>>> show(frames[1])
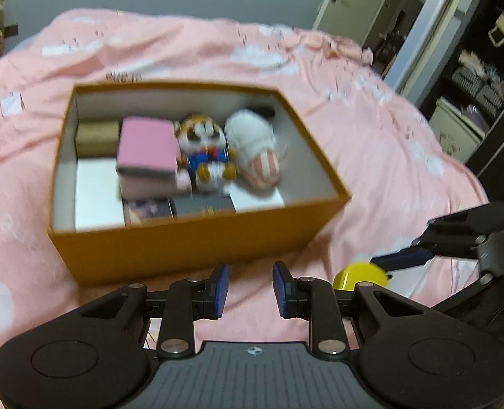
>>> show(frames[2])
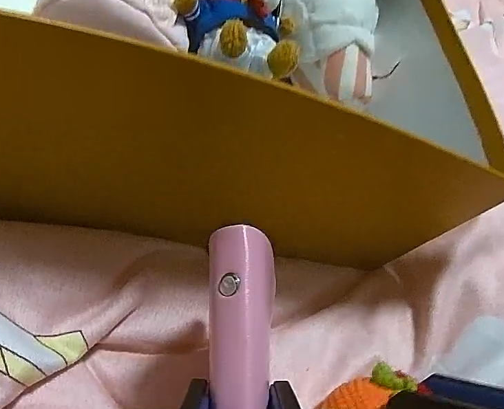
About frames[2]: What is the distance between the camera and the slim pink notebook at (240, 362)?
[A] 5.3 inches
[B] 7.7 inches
A
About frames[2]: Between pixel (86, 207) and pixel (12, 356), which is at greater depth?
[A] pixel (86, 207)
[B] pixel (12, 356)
A
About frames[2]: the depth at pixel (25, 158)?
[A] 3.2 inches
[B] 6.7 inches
B
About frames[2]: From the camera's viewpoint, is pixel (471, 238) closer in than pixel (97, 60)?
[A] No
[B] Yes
A
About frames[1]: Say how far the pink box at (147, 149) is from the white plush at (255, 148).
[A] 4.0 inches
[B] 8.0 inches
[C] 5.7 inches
C
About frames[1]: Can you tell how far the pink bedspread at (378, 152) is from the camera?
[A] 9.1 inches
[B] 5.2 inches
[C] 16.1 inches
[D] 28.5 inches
C
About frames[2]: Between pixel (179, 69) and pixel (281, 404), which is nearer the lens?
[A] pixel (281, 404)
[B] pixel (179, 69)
A
